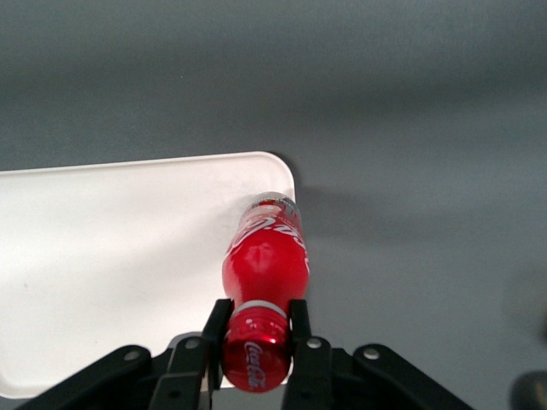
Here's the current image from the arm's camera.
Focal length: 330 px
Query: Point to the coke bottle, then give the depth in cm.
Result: column 266, row 256, 16.7 cm
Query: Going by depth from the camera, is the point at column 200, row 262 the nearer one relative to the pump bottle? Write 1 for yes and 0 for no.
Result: I can't answer that: there isn't a pump bottle in the photo.
